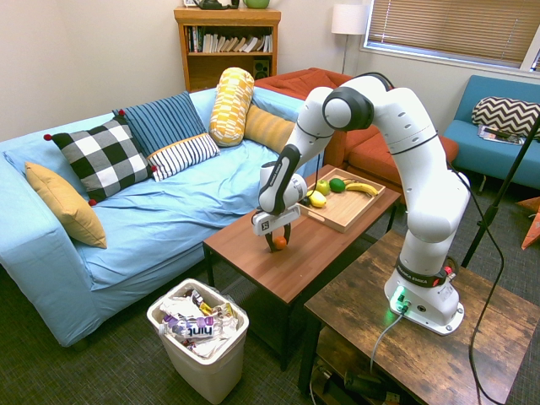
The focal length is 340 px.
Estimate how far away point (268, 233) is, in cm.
124.2
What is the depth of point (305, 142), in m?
0.939
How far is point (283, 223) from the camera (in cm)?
125.6
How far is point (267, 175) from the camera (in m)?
1.134
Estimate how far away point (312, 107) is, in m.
0.894
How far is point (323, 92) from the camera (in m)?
0.874
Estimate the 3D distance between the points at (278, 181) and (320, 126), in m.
0.209
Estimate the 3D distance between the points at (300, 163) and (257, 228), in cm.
33.7
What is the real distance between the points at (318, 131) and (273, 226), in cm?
44.4
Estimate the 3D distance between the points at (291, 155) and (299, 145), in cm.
3.7
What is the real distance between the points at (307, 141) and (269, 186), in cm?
18.9
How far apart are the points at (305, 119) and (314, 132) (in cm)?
4.2
